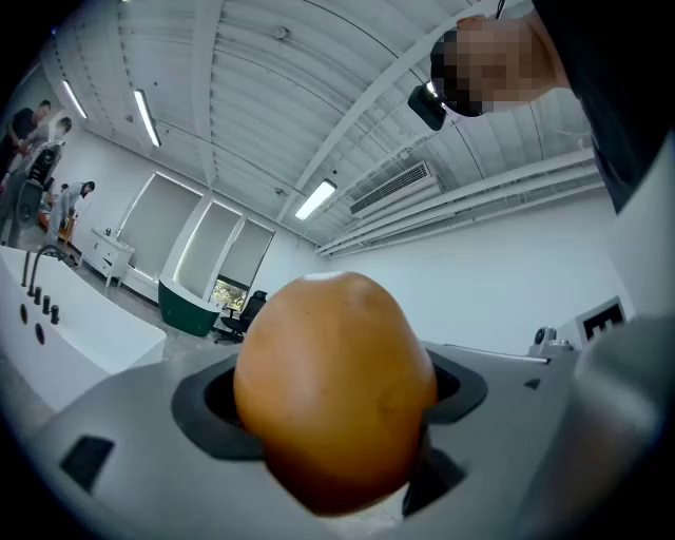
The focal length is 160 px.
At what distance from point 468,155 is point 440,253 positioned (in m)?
1.118

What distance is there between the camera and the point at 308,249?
3858mm

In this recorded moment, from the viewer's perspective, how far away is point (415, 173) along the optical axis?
1.379 metres

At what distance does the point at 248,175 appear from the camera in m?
2.329

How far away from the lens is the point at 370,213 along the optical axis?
7.283 feet

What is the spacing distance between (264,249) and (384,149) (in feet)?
9.889

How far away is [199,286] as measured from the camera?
2.573 meters

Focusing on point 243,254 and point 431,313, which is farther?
point 243,254

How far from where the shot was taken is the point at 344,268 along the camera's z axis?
3.343 meters

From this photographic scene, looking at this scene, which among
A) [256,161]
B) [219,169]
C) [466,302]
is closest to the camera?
[466,302]

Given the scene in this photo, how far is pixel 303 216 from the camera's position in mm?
2599

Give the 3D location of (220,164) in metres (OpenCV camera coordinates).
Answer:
(-2.046, -1.806, 2.138)

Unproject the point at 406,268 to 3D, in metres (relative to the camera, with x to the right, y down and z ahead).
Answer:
(0.929, 0.026, 2.035)

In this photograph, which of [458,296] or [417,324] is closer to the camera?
[458,296]

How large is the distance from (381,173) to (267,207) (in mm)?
2490

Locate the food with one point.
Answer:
(331, 390)

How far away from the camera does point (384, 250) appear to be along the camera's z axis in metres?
2.562

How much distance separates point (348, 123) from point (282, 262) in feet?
9.679
